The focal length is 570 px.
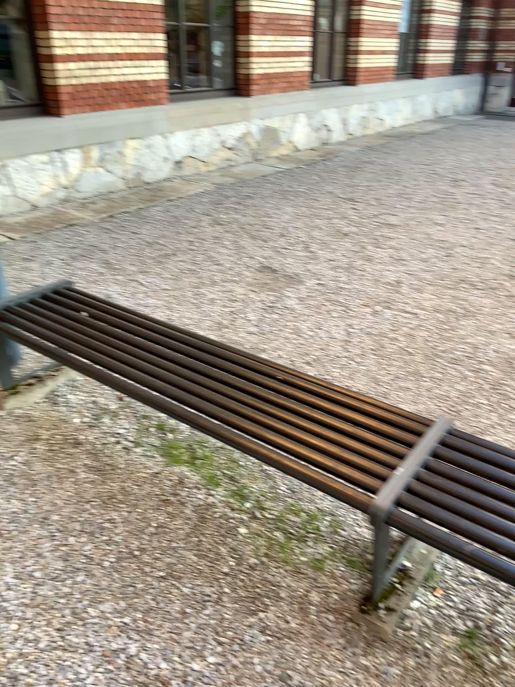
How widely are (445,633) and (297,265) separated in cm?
326

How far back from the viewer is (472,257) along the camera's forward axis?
15.8 ft

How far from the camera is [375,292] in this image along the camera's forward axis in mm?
4160

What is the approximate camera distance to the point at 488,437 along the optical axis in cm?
260

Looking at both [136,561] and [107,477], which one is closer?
[136,561]

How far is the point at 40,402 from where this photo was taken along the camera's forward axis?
111 inches

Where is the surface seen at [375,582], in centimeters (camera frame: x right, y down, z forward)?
(38, 78, 179)

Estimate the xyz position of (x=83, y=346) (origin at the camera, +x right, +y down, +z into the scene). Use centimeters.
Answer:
(-72, 4, 235)

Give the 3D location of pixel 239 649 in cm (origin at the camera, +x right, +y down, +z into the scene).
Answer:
(-5, 92, 167)

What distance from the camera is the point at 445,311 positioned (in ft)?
12.7

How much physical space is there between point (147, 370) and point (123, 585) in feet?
2.46

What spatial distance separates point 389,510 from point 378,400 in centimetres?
117

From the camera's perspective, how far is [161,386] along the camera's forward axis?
2.04 m

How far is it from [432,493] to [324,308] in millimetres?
2403

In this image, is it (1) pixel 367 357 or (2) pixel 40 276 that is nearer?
(1) pixel 367 357

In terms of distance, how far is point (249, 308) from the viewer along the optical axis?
12.8 ft

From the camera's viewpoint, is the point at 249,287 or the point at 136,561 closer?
the point at 136,561

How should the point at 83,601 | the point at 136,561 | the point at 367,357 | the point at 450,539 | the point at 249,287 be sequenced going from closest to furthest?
the point at 450,539 < the point at 83,601 < the point at 136,561 < the point at 367,357 < the point at 249,287

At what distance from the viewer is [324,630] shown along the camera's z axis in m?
1.73

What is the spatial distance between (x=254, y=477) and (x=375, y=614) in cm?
75

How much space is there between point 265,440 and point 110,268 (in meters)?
3.11

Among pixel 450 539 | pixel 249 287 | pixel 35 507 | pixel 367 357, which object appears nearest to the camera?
pixel 450 539

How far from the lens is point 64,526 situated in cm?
210
